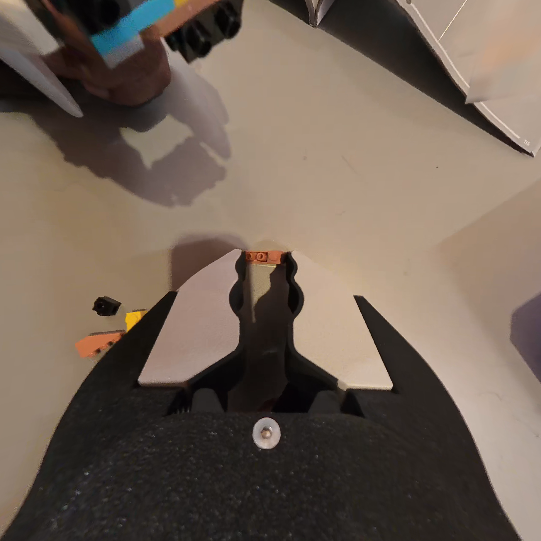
| the spot at (139,98) to the spot at (20,221) dist (inches) | 4 |
| lens-to-spot at (139,98) distance (inches) | 6 |
| the spot at (454,84) depth value (inches) | 6 |
| estimated 3D distance, the spot at (454,84) to the spot at (43,378) (inches) | 13 |
| the spot at (43,378) depth from viewpoint (inches) | 5 |
